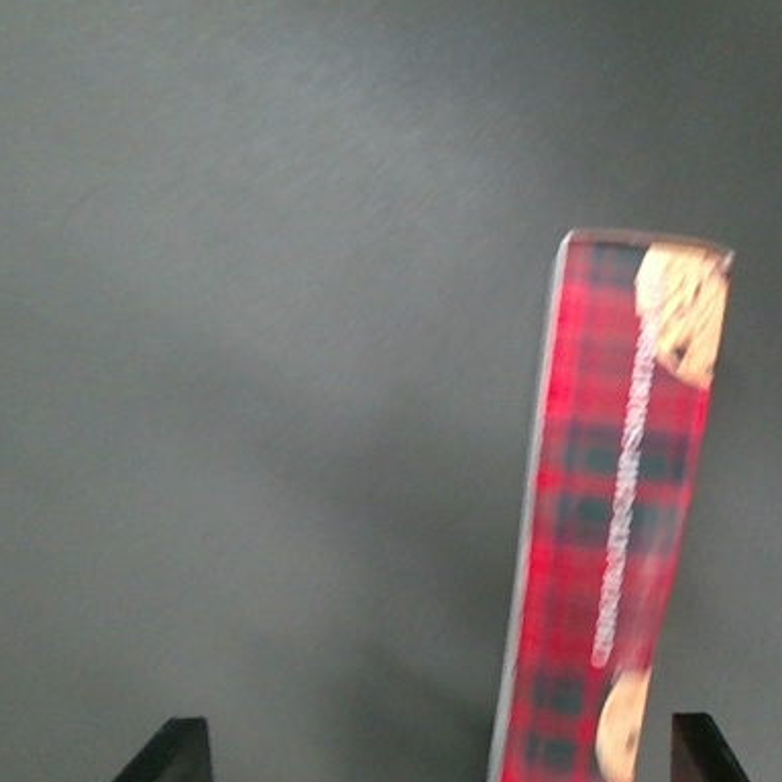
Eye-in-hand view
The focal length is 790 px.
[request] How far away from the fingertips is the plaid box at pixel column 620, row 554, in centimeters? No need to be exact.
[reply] roughly 7 cm
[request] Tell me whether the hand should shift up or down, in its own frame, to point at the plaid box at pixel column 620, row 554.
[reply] up
